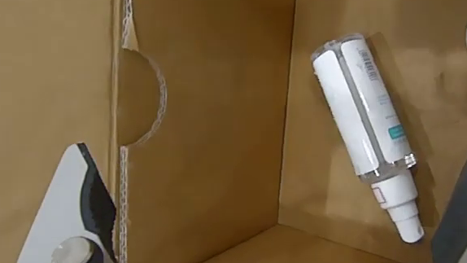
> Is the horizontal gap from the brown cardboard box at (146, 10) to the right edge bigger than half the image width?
yes
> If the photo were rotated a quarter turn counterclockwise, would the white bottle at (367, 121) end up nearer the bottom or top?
top
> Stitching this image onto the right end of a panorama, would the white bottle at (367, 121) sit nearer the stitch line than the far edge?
no
